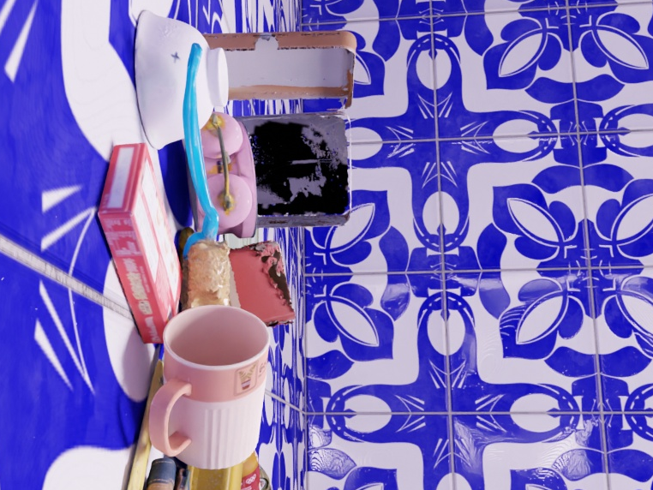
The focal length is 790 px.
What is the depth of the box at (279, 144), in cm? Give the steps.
Edge pixels: (280, 32), (280, 227)
Actual span ~ 21.9 cm
Span in pixels = 227 - 32 = 195 px
Depth = focal length * actual span / span in pixels = 790 * 21.9 / 195 = 88.7 cm
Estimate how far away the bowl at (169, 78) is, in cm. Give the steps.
Edge pixels: (156, 14), (157, 149)
Actual span ~ 11.8 cm
Span in pixels = sqrt((157 - 156)**2 + (149 - 14)**2) = 135 px
Depth = focal length * actual span / span in pixels = 790 * 11.8 / 135 = 69.1 cm
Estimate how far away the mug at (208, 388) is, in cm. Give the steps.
Edge pixels: (210, 305), (210, 470)
Actual span ~ 12.9 cm
Span in pixels = 470 - 305 = 165 px
Depth = focal length * actual span / span in pixels = 790 * 12.9 / 165 = 61.8 cm
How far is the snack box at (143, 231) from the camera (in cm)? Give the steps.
Edge pixels: (110, 158), (162, 343)
Actual span ~ 14.8 cm
Span in pixels = sqrt((162 - 110)**2 + (343 - 158)**2) = 192 px
Depth = focal length * actual span / span in pixels = 790 * 14.8 / 192 = 60.9 cm
